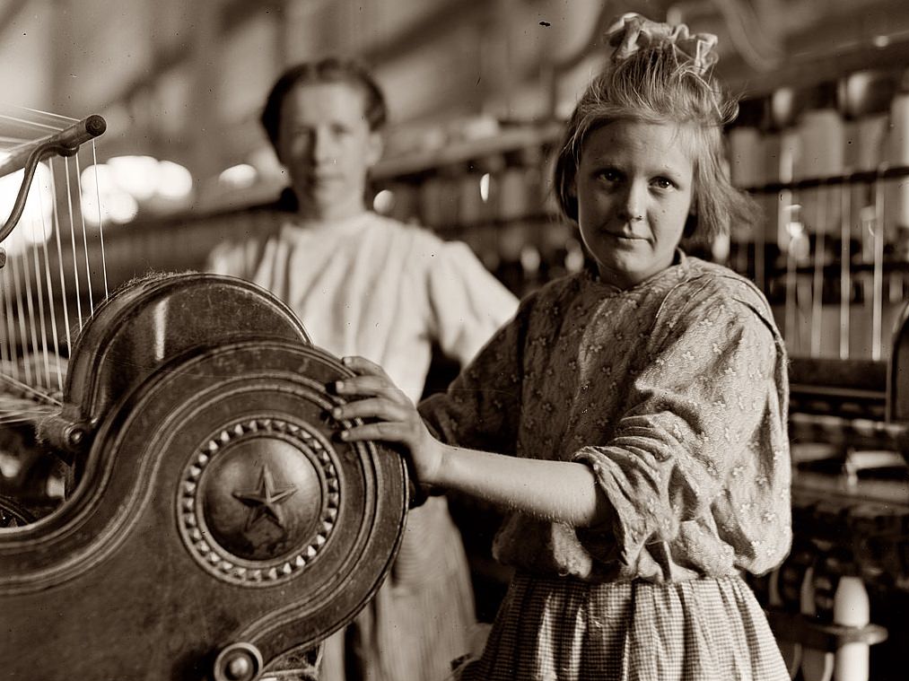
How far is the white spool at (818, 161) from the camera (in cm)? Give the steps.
Endpoints: (826, 109), (822, 233)
Actual size ≈ 29.1 cm
Size in pixels = √((826 - 822)² + (233 - 109)²) = 124 px
Focal length ≈ 1070 px
Depth = focal length × actual size / size in pixels = 1070 × 29.1 / 124 = 251.1 cm
